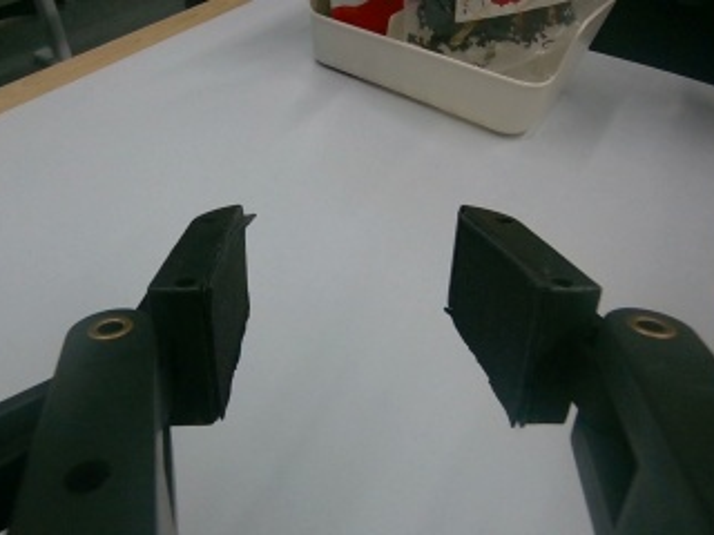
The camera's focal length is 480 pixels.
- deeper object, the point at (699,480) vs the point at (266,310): The point at (266,310).
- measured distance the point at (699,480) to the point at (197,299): 6.7 cm.
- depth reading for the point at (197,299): 7.6 cm.
